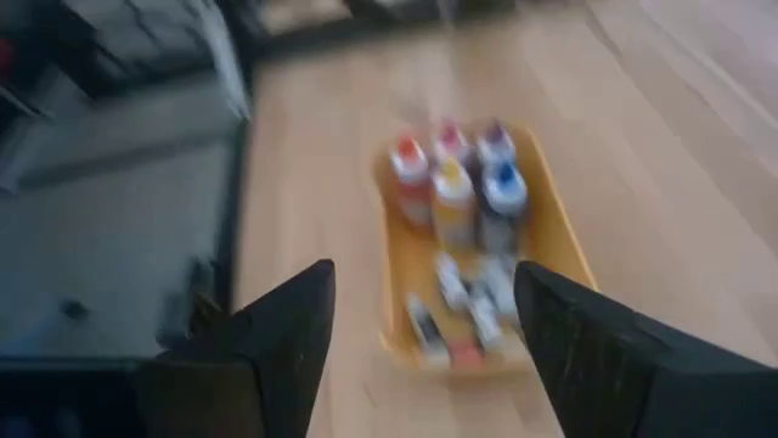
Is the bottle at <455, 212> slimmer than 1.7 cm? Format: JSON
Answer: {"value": false}
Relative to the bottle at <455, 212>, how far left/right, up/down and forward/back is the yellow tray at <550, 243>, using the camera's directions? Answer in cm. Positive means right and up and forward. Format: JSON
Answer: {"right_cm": 7.4, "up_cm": -2.5, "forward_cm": 0.0}
